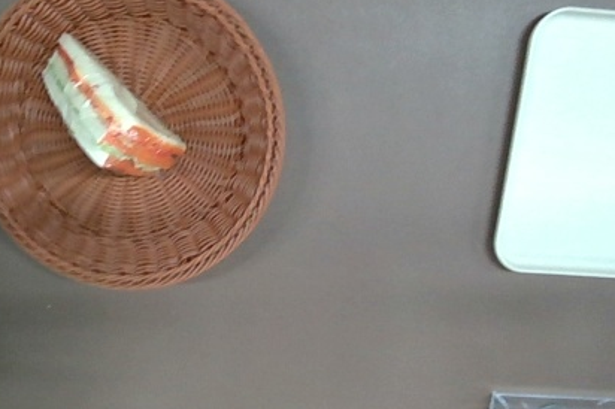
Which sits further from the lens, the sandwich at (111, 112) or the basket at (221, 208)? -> The basket is farther.
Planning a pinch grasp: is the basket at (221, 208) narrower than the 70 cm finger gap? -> Yes.
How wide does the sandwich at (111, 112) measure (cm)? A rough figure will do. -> About 6 cm.
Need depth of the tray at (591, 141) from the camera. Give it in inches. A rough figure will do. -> Around 23 in.
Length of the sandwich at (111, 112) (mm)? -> Roughly 144 mm at its longest.
